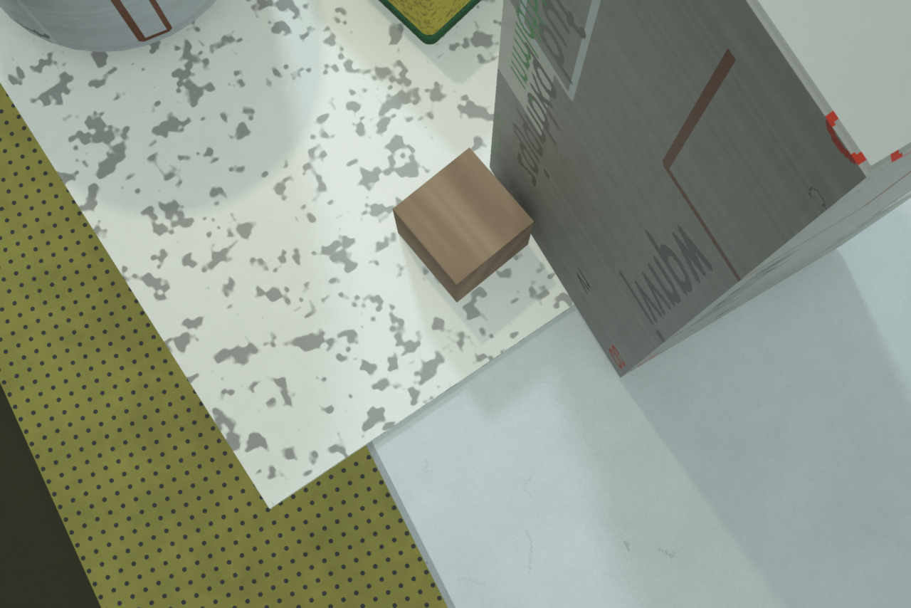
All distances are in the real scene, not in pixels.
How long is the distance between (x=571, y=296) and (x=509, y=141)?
0.056 metres

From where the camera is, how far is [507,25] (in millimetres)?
228

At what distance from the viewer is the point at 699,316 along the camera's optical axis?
0.743 feet

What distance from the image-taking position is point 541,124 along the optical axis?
0.245 metres

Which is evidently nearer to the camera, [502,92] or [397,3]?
[502,92]

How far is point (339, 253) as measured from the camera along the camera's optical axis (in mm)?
324

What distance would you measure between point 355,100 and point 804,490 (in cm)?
17.0

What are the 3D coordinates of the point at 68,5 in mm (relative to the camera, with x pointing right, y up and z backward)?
(-102, 79, -299)

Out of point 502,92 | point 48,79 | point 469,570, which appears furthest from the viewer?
point 48,79

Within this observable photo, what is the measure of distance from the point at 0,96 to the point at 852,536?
1.101 meters

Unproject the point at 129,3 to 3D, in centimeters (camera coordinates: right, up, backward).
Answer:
(-8.8, 8.1, -30.4)

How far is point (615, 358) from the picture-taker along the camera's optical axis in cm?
30.8

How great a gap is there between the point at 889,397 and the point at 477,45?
15.6 cm

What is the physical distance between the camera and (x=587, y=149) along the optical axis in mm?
222

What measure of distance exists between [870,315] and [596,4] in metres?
0.185

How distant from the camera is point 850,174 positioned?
0.127m

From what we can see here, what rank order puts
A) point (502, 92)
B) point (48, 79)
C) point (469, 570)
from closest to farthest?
point (502, 92)
point (469, 570)
point (48, 79)

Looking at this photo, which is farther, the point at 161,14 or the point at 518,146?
the point at 161,14

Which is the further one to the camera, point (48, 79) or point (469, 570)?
point (48, 79)

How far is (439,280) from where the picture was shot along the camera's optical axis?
32.1 centimetres

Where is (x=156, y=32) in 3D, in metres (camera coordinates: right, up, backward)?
(-0.086, 0.078, -0.325)

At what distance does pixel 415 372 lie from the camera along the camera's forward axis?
0.318m

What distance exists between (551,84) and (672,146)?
5.0cm
